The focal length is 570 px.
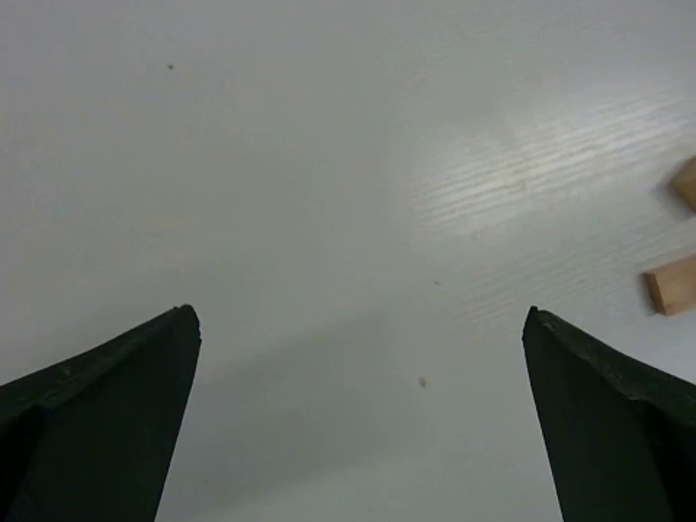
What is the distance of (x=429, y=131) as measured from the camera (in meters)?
0.31

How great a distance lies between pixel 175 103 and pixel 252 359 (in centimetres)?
14.5

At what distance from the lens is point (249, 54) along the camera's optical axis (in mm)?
309

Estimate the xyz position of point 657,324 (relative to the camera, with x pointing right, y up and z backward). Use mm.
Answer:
(173, -36, -307)

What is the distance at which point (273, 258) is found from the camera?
0.31 metres

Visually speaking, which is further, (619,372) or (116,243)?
(116,243)

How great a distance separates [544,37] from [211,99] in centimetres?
18.5

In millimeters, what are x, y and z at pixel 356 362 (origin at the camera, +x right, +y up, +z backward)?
(5, -56, -314)

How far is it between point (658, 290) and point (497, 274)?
0.09 meters

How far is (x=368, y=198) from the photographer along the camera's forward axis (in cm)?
31.0

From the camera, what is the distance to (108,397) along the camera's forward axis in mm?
105

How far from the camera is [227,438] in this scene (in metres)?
0.32

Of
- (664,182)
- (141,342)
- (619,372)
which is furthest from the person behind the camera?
(664,182)

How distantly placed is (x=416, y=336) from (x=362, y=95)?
5.31 inches

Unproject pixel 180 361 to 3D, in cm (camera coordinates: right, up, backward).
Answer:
(-4.0, -2.4, -14.1)

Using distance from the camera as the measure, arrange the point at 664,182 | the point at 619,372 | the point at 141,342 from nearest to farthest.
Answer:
the point at 619,372
the point at 141,342
the point at 664,182

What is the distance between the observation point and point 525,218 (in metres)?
0.31

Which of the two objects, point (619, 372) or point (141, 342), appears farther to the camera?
point (141, 342)

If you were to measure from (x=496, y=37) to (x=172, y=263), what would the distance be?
21.6cm

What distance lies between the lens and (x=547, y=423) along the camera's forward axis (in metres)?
0.13

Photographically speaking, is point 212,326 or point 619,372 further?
point 212,326

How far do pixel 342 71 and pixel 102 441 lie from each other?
24.8cm

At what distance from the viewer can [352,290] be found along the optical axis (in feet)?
1.02
